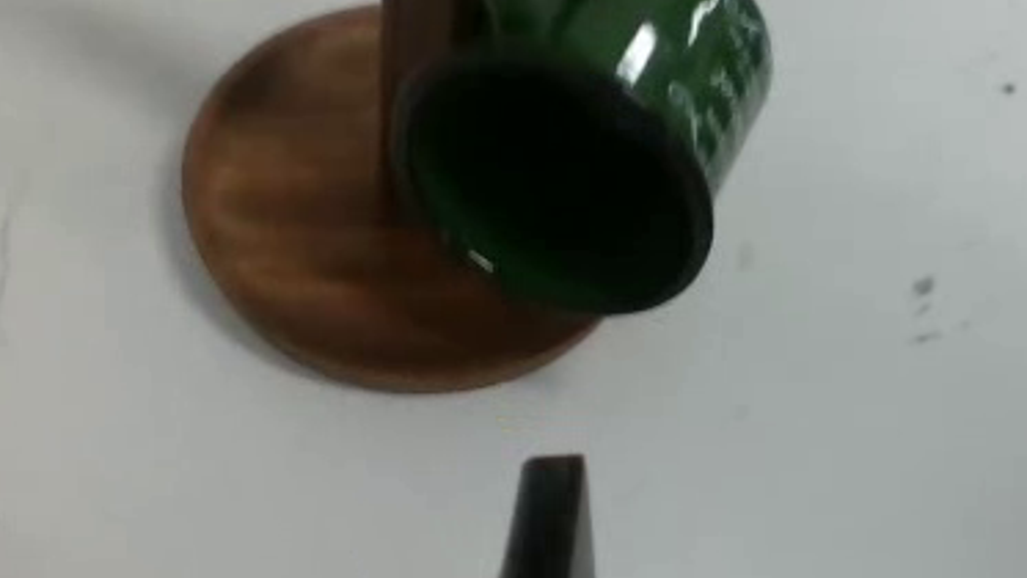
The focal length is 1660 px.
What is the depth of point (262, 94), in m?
0.543
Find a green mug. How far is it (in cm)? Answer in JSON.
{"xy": [571, 144], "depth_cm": 49.2}
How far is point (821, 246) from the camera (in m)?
0.575
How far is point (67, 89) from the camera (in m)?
0.552
